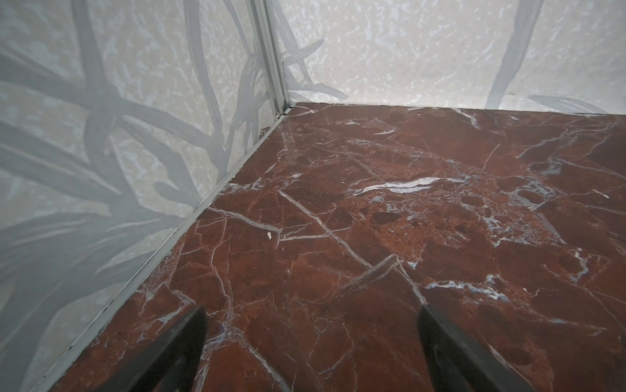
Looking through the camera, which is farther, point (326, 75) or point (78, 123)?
point (326, 75)

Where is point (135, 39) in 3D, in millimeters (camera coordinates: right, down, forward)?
(-194, -160, 241)

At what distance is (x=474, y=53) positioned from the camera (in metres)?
0.33

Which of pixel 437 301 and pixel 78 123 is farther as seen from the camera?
pixel 78 123

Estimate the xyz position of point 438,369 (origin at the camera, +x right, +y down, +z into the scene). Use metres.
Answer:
(0.048, 0.061, 0.083)

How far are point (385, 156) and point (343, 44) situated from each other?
0.734 feet

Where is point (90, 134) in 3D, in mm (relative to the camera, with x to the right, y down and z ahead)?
(-222, -56, 220)

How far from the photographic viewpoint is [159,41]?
0.862 ft

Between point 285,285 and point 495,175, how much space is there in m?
0.25

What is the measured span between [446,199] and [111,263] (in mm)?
379

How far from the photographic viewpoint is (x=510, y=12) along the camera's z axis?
0.955ft

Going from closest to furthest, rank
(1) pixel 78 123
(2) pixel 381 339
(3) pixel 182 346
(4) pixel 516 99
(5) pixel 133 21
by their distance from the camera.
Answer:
1. (3) pixel 182 346
2. (2) pixel 381 339
3. (1) pixel 78 123
4. (5) pixel 133 21
5. (4) pixel 516 99

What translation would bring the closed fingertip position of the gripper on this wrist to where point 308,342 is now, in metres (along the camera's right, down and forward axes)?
(-0.002, 0.049, 0.065)

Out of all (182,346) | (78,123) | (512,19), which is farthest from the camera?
(512,19)

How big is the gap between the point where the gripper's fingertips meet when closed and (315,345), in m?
0.08

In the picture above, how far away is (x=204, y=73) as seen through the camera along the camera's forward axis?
32.4 cm

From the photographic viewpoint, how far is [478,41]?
0.32 m

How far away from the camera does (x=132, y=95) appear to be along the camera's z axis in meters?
0.25

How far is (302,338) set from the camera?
162 millimetres

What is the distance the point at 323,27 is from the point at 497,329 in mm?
435

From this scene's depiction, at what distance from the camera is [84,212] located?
0.23m

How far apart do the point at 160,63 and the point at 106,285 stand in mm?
254

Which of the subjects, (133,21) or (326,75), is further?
(326,75)

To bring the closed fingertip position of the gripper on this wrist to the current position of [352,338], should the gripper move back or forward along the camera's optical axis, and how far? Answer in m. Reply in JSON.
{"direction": "forward", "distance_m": 0.063}

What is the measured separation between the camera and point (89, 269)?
0.24 m

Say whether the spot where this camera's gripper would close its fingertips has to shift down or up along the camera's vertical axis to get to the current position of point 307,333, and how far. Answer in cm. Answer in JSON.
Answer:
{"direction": "down", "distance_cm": 4.5}

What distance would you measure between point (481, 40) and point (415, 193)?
258mm
